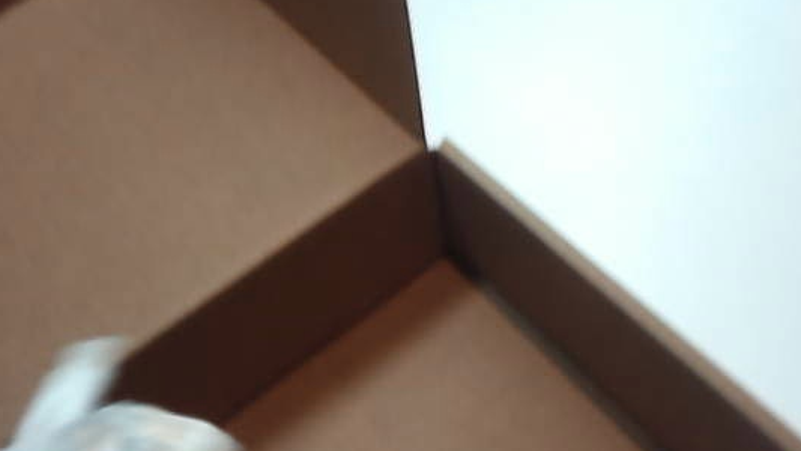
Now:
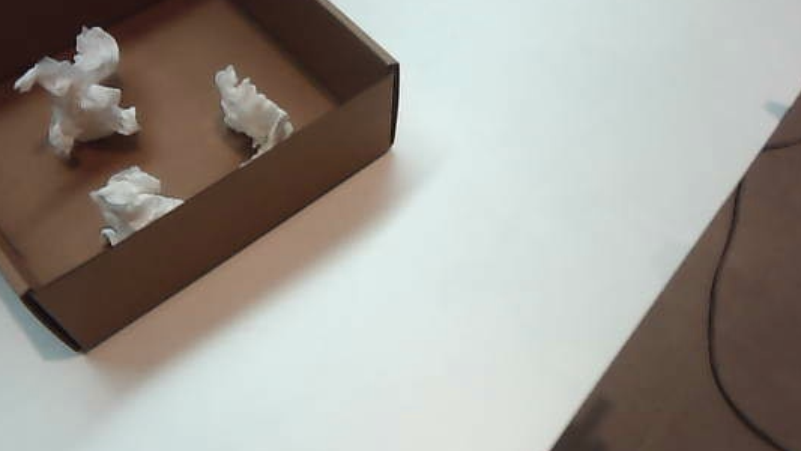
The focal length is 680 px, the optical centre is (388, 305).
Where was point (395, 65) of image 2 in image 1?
out of view
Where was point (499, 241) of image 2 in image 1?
out of view
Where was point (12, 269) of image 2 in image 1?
out of view
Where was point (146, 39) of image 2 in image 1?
[362, 392]
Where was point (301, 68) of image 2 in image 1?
out of view
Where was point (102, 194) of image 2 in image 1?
out of view
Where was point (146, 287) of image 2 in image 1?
out of view
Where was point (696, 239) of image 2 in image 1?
out of view
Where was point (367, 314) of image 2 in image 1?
out of view
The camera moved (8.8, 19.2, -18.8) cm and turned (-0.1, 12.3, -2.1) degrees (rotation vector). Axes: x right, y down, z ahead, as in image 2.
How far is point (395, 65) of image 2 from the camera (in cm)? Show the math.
Match in image 1: out of view, so can't triangulate
Depth by eye ~ 33.9 cm
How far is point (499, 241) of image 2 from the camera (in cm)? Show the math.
Match in image 1: out of view, so can't triangulate
Depth by eye ~ 37.0 cm
